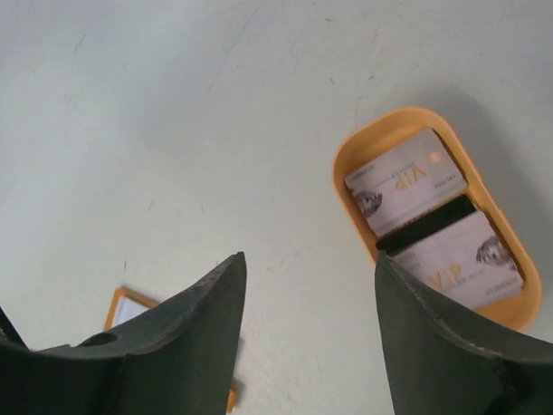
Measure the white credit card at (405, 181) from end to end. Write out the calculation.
Real size ~ 8.5 cm
Edges: (360, 209), (449, 156)
Apparent size = sqrt((449 - 360)**2 + (209 - 156)**2) = 104 px
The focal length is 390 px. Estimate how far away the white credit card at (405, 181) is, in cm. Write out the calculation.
Depth = focal length * real size / apparent size = 390 * 8.5 / 104 = 31.9 cm
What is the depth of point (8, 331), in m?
0.474
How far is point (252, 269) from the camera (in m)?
0.381
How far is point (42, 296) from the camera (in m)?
0.460
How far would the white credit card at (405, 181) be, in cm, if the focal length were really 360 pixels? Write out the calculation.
Depth = focal length * real size / apparent size = 360 * 8.5 / 104 = 29.4 cm
